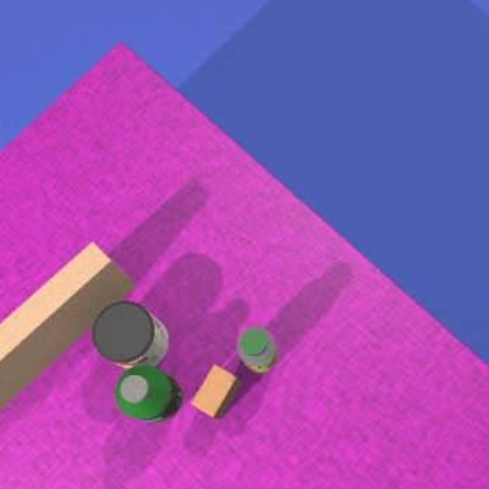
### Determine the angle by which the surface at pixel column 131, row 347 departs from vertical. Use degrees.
89

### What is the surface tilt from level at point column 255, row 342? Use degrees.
0

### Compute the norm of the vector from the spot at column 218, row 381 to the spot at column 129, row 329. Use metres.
0.123

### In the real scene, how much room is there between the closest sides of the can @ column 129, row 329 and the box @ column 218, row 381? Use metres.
0.072

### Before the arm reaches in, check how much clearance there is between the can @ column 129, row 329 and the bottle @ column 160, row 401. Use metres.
0.006

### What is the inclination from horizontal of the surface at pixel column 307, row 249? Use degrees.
0

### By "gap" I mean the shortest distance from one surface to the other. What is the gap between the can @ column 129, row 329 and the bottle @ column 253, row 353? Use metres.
0.098

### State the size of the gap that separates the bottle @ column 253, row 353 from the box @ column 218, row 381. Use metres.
0.019

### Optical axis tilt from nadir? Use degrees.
15

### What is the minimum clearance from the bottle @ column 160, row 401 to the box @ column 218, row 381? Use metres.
0.023

